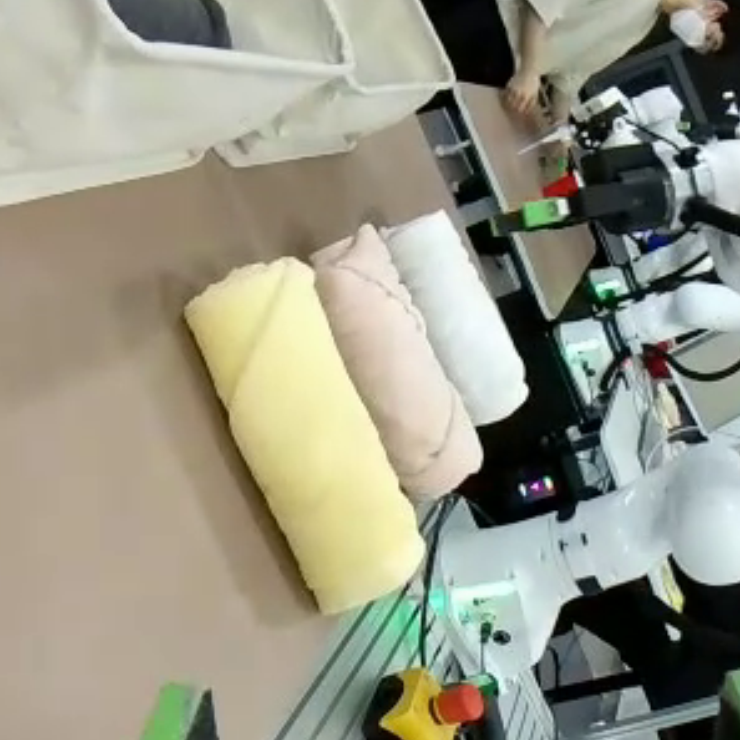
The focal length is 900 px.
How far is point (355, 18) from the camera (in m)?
0.802
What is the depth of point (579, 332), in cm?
210.1
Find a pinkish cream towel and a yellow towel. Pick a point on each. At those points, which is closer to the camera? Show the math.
Pinkish cream towel: pixel (377, 330), depth ≈ 66.6 cm
Yellow towel: pixel (300, 422), depth ≈ 51.8 cm
Depths: 51.8 < 66.6
Closer to the camera: yellow towel
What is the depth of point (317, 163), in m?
0.788
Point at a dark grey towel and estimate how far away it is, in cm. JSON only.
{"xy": [163, 11], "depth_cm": 45.4}
